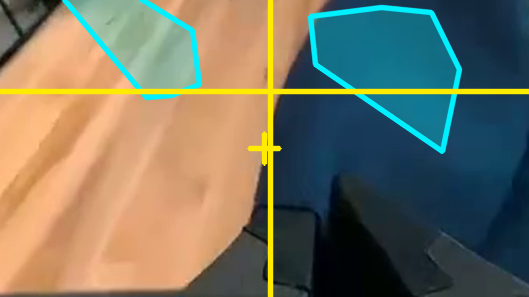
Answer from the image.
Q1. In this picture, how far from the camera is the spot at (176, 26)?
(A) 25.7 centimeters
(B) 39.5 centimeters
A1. (B)

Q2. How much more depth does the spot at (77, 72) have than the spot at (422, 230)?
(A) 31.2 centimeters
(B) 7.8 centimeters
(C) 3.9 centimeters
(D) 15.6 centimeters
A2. (A)

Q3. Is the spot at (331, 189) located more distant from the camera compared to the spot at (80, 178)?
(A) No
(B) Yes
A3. (A)

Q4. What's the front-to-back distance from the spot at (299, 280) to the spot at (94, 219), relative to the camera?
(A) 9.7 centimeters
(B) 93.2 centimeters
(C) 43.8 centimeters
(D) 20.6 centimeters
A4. (D)

